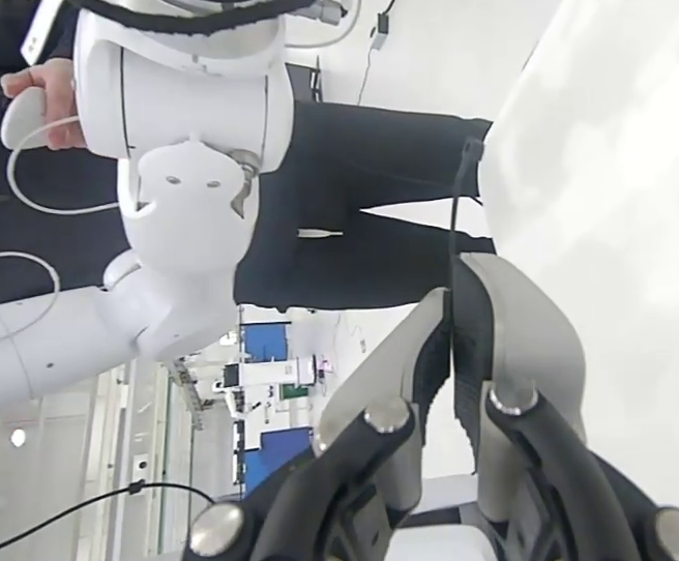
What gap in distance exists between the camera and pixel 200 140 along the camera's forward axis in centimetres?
28.9

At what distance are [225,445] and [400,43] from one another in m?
4.649

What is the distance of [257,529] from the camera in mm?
75

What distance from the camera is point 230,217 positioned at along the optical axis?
1.120 feet

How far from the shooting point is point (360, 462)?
0.078m

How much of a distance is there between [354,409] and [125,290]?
0.456 metres

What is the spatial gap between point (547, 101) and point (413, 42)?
2.398 m

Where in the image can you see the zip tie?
[454,261]

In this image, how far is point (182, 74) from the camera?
0.262 metres

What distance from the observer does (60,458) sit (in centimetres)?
488.6

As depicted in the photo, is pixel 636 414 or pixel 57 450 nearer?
pixel 636 414

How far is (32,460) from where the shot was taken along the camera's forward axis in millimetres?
4854

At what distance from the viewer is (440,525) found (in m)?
0.411

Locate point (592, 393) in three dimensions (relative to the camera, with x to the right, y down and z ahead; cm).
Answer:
(18.1, 8.2, 29.6)

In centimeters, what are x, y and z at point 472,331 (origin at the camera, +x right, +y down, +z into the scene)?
(3.2, 1.2, 10.4)

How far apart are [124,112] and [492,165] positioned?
1.023 feet

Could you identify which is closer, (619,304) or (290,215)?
(619,304)

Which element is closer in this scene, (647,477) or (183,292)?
(647,477)
